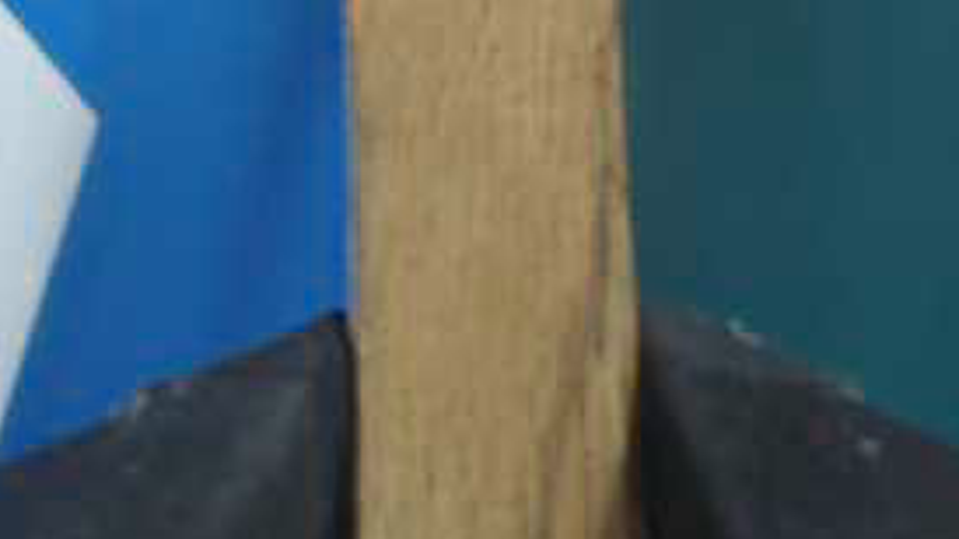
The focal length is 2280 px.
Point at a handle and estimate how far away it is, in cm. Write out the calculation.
Location: (484, 85)
Opposite edges: (351, 319), (635, 311)
Span in the image = √((635 − 351)² + (319 − 311)²) = 284 px
Actual span ≈ 1.8 cm
Depth = focal length × actual span / span in the image = 2280 × 1.8 / 284 = 14.5 cm
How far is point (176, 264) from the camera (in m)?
0.575
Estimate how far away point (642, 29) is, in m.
0.645
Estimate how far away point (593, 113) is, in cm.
14.5
